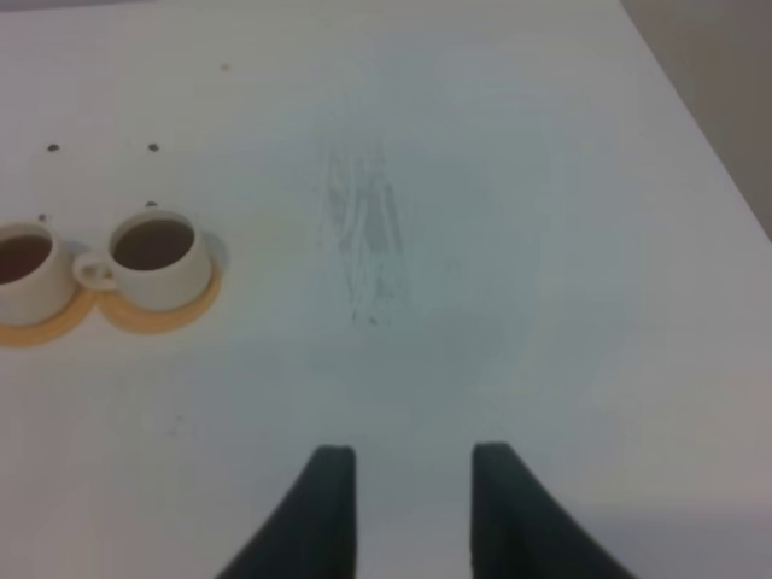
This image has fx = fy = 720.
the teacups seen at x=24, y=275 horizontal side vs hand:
Left
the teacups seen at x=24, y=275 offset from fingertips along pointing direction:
272 millimeters
